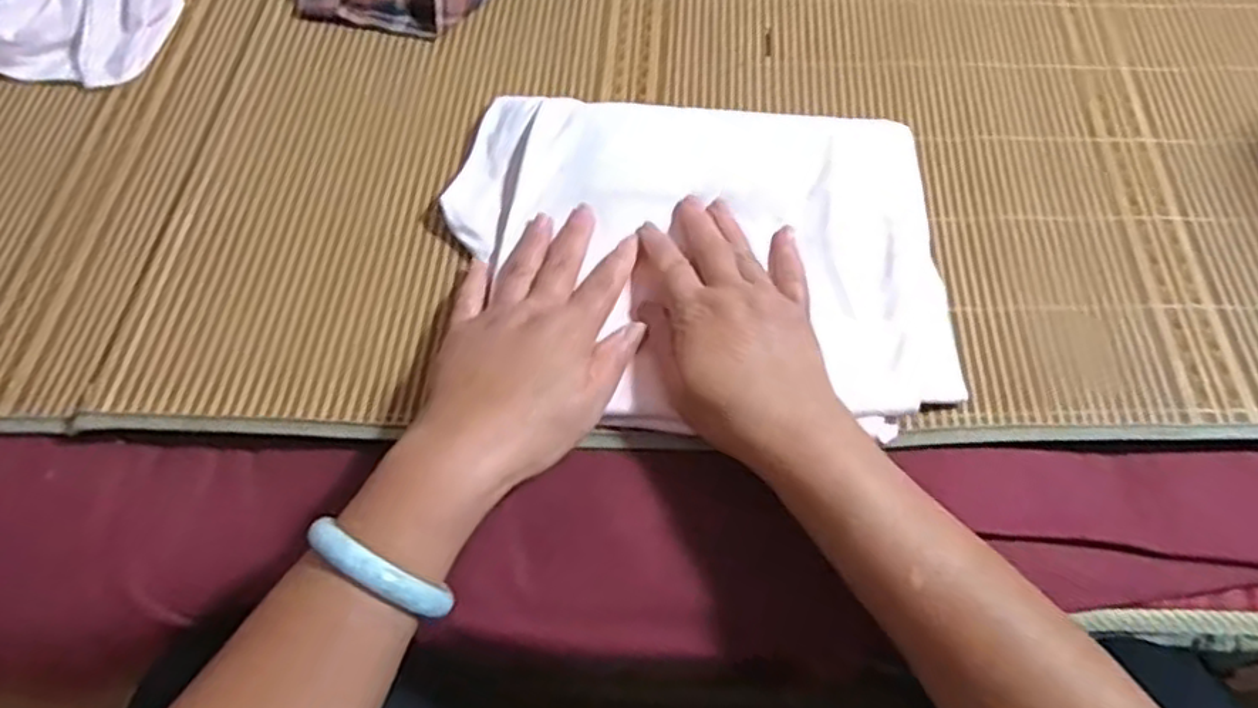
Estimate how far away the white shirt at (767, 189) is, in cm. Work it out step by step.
Edge pixels: (448, 232), (936, 265)
True size ≈ 30.5 cm
Size in the image = √((936 - 448)² + (265 - 232)²) = 489 px
Focal length ≈ 820 px
Depth = focal length × true size / size in the image = 820 × 30.5 / 489 = 51.1 cm
